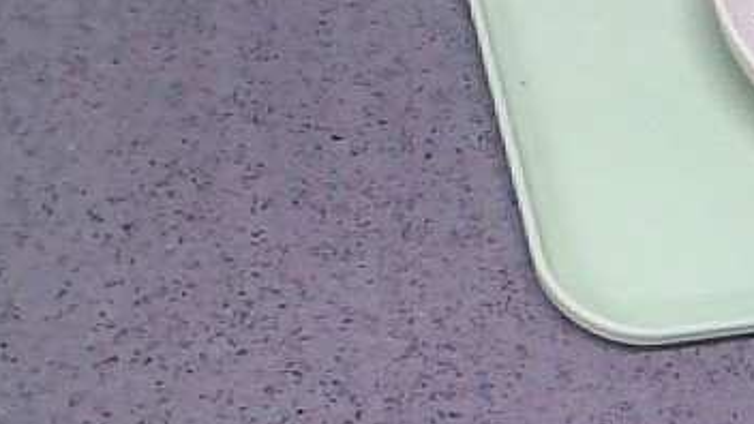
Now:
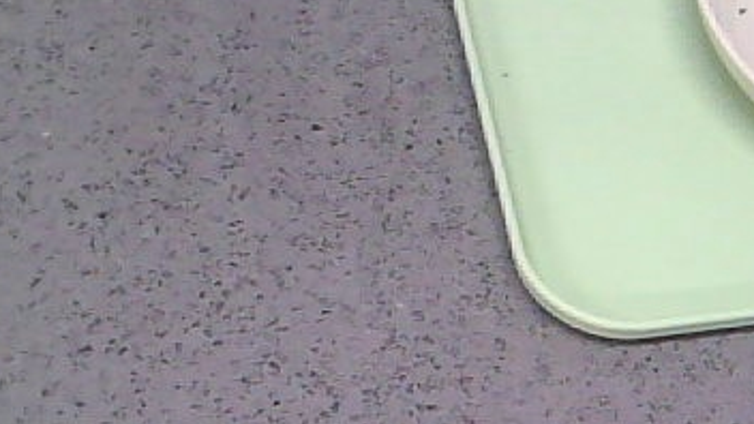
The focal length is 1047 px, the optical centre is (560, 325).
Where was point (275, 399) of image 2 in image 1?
[298, 407]
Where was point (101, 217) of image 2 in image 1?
[126, 229]
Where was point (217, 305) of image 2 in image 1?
[240, 315]
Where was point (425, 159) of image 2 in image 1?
[444, 168]
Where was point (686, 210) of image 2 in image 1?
[705, 216]
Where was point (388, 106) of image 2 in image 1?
[408, 115]
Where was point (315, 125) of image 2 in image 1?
[336, 135]
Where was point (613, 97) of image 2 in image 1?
[631, 103]
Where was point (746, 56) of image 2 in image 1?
out of view
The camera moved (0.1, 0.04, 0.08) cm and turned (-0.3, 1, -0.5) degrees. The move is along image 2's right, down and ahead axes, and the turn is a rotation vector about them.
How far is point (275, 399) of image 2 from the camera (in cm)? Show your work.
In image 1: (298, 407)
Lens distortion: small
Corrected for the turn = (298, 407) rotated by (0.3, -1, 0.5) degrees = (278, 399)
Disparity in x = 278 - 275 = 3 px, too small to triangulate
Depth ≈ 29.9 cm
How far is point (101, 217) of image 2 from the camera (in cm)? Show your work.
In image 1: (126, 229)
Lens distortion: small
Corrected for the turn = (126, 229) rotated by (0.3, -1, 0.5) degrees = (105, 219)
Disparity in x = 105 - 101 = 4 px, too small to triangulate
Depth ≈ 32.4 cm
